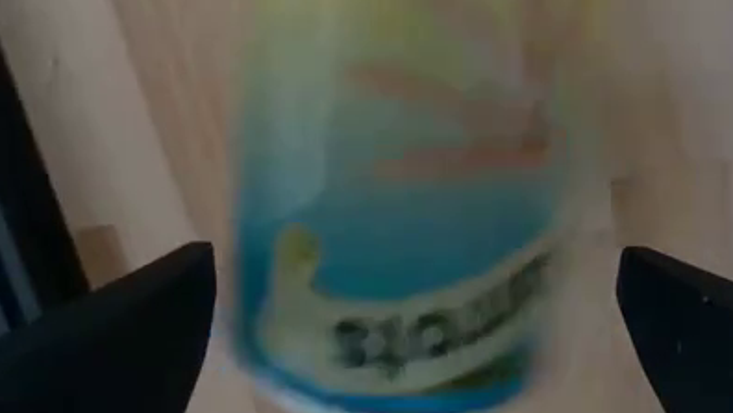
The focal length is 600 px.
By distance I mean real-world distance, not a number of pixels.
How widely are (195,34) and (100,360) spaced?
0.350 ft

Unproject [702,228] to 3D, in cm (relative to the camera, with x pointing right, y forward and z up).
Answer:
(7.9, 14.0, -0.5)

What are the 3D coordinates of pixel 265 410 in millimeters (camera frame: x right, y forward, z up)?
(-30, 185, -61)

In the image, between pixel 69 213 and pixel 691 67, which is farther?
pixel 69 213

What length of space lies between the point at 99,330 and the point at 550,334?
118mm

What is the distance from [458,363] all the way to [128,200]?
0.117 metres

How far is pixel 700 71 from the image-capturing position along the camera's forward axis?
13.0 cm

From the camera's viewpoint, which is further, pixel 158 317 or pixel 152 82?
pixel 152 82

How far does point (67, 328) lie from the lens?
0.071 meters

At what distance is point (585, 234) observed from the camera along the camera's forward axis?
5.77 inches

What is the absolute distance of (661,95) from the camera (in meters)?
0.133

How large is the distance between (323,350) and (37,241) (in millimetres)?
119

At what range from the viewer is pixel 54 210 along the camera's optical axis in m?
0.179

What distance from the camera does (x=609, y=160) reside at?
14.0 centimetres

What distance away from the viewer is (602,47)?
0.133 meters

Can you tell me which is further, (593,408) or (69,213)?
(69,213)

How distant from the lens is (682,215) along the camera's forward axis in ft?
0.458

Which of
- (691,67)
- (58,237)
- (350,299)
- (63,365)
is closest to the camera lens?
(63,365)

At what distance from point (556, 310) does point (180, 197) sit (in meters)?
0.106

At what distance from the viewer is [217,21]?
0.499ft

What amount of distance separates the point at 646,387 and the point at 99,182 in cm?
16.0

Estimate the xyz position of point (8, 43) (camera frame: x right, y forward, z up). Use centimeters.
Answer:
(-10.1, 16.8, 4.6)

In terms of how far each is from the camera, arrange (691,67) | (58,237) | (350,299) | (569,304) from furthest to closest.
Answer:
1. (58,237)
2. (569,304)
3. (691,67)
4. (350,299)
